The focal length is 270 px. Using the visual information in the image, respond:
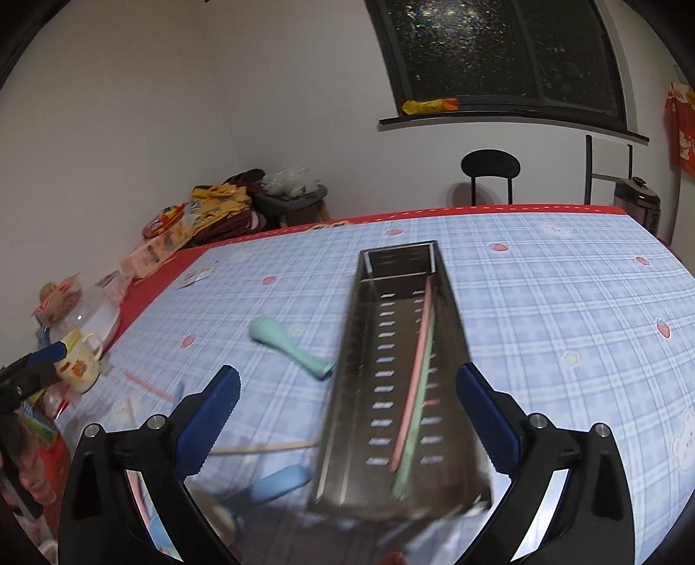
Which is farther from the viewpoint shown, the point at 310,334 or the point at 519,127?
the point at 519,127

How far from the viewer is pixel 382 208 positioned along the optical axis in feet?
4.101

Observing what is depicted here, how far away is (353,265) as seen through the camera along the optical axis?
389 millimetres

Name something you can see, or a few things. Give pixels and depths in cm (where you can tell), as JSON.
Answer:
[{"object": "green chopstick", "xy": [415, 417], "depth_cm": 17.4}, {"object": "mint-green spoon", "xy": [285, 345], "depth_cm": 27.0}, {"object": "mug", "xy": [81, 363]}, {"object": "pink chopstick", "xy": [413, 382], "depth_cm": 20.0}]

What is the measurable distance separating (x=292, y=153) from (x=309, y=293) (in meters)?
1.085

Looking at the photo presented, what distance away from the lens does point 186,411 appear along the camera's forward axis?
0.070 m

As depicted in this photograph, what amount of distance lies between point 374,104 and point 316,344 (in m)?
1.130

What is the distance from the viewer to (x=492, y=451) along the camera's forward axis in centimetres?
6.6

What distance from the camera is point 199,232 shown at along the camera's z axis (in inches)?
31.20

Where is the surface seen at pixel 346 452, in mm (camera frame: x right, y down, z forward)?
(1, 115, 165)

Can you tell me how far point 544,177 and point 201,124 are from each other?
5.415 ft

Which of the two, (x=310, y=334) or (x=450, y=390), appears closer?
(x=450, y=390)

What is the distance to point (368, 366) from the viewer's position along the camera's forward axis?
0.233 m

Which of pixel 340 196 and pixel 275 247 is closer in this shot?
pixel 275 247

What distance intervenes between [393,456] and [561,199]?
1430mm

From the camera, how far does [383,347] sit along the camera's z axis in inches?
9.80

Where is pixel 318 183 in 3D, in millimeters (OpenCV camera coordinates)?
(-133, -519, 1240)

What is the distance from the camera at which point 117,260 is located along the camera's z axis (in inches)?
25.27
